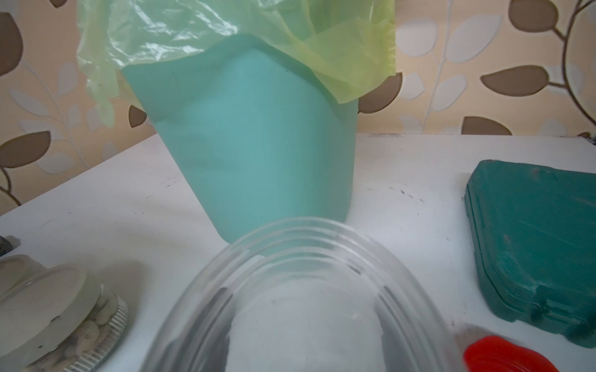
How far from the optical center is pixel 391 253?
0.851ft

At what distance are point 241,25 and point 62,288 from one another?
10.69 inches

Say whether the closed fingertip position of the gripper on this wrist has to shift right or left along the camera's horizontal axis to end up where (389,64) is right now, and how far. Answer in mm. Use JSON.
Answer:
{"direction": "right", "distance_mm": 74}

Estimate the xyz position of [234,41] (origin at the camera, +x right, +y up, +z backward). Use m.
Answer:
(-0.040, 0.078, -0.123)

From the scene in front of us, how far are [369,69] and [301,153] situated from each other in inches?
3.20

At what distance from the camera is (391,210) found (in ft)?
1.036

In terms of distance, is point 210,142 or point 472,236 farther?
point 472,236

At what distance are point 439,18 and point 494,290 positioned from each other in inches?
17.68

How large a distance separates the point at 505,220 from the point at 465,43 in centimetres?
36.5

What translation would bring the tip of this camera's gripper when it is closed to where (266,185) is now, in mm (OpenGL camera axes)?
(-34, 48, -99)

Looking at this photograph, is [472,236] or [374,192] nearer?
[472,236]

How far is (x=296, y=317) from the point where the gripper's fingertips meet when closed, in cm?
14.5

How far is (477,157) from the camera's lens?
1.291ft

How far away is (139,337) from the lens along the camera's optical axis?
0.730 ft

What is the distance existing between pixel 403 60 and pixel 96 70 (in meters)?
0.502

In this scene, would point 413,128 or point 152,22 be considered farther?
point 413,128

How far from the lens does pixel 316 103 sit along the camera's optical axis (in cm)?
16.6

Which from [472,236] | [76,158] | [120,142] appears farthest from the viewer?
[120,142]

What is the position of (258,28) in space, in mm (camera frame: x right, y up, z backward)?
(-25, 82, -119)

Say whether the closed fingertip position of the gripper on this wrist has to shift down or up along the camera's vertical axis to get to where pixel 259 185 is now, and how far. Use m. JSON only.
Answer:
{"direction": "up", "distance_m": 0.048}

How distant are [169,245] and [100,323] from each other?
4.97 inches

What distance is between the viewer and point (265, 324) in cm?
21.8

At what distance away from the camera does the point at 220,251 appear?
298 mm

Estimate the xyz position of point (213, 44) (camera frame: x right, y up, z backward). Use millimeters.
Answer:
(-52, 75, -121)

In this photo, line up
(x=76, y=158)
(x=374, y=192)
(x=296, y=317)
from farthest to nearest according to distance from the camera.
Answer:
1. (x=76, y=158)
2. (x=374, y=192)
3. (x=296, y=317)

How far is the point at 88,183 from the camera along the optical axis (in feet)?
1.687

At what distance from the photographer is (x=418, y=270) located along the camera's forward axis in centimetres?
24.1
